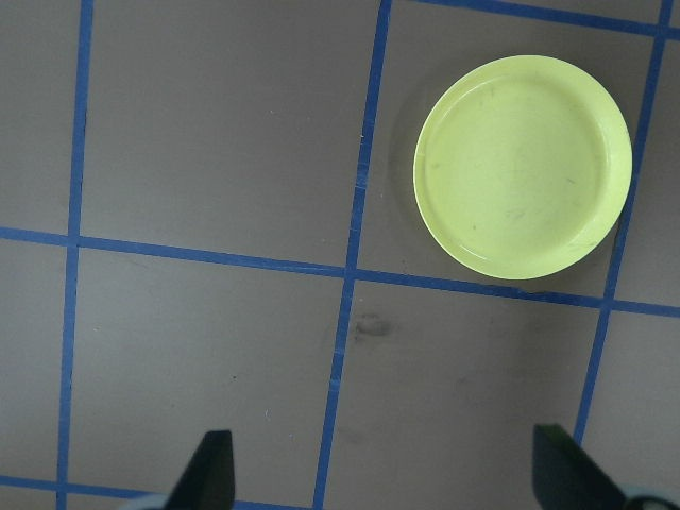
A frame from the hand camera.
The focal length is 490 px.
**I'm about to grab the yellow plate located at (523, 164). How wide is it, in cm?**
18.7 cm.

